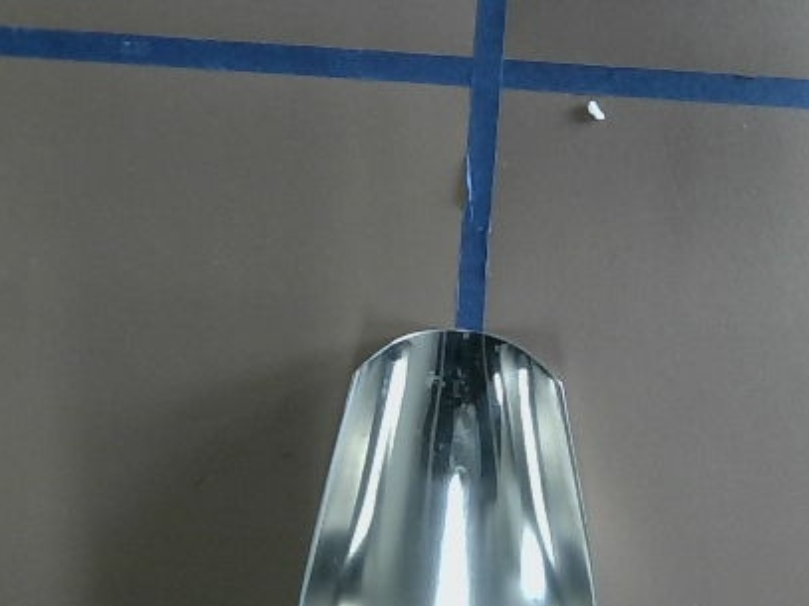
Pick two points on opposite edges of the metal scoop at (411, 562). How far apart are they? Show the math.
True size ≈ 9.5 cm
Opposite edges: (309, 562), (589, 562)
Apparent size = 589 − 309 = 280 px
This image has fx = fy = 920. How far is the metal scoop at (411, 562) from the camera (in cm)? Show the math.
Distance = focal length × true size / apparent size = 920 × 9.5 / 280 = 31.2 cm
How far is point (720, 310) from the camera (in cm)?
32.2
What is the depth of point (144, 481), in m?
0.327
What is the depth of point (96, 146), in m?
0.315
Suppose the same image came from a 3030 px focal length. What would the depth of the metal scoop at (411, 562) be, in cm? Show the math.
Distance = focal length × true size / apparent size = 3030 × 9.5 / 280 = 102.8 cm
